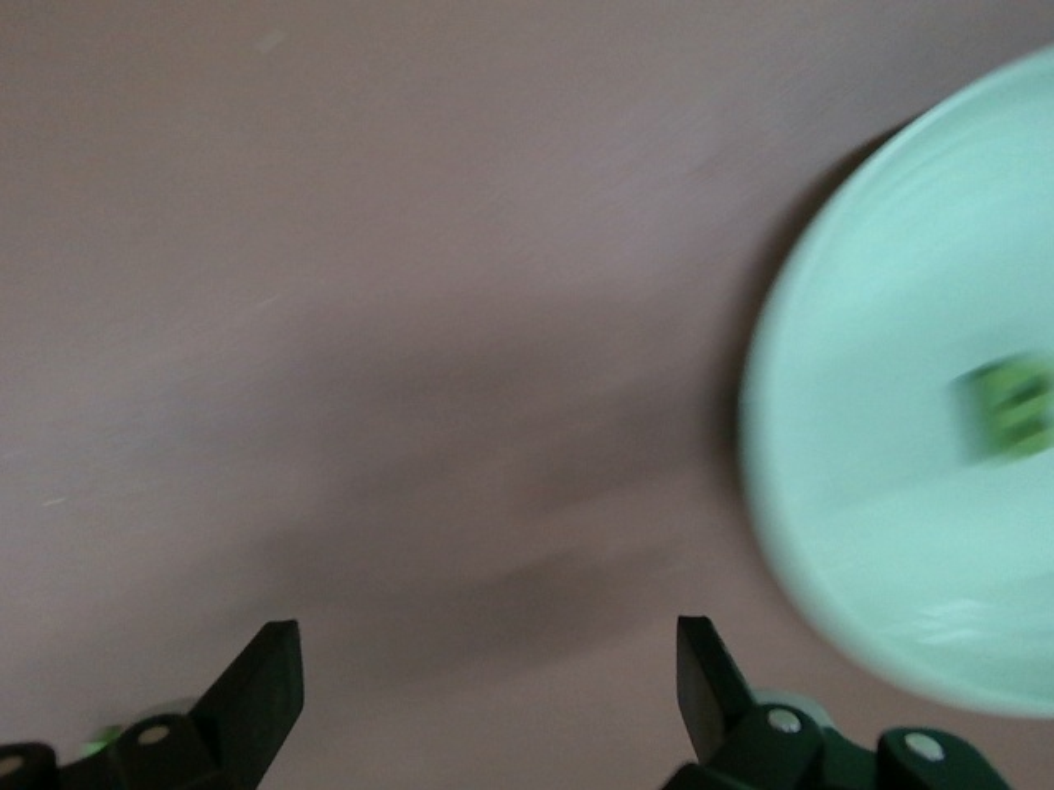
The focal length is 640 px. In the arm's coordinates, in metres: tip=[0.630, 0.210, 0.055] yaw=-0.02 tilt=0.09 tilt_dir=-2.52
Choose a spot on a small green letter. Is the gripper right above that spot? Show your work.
Small green letter: pixel (1008, 404)
Going straight down, the gripper lands at: (510, 541)
Offset right in the image ≈ 0.157 m
Offset up in the image ≈ 0.049 m
Image right, in the arm's axes = (cos(yaw), sin(yaw)) = (cos(-0.02), sin(-0.02)) = (1.000, -0.020)
Image up, in the arm's axes = (-sin(yaw), cos(yaw)) = (0.020, 1.000)
Move = offset right × image right + offset up × image up = 0.157 × (1.000, -0.020) + 0.049 × (0.020, 1.000) = (0.158, 0.046) m
New position = tip + move = (0.630, 0.210) + (0.158, 0.046) = (0.788, 0.256) m
Distance to move = √(0.158² + 0.046²) = 0.165 m
Lined up (within 0.02 m)? 0.165 ≥ 0.02, so no
